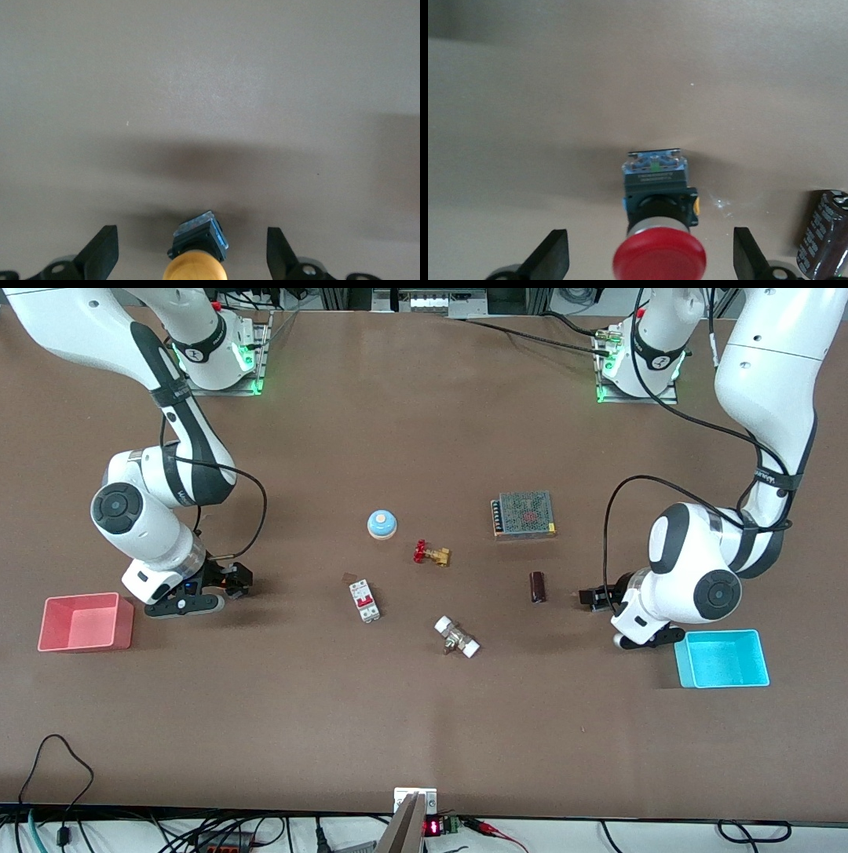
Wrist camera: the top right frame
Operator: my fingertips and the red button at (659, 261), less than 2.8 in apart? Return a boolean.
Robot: true
